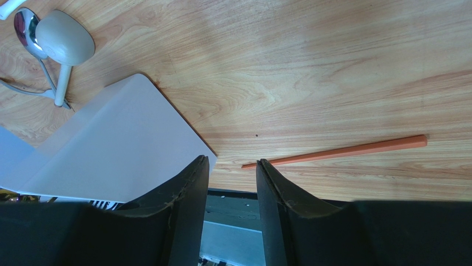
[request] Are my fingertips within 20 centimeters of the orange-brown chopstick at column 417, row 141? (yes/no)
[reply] Yes
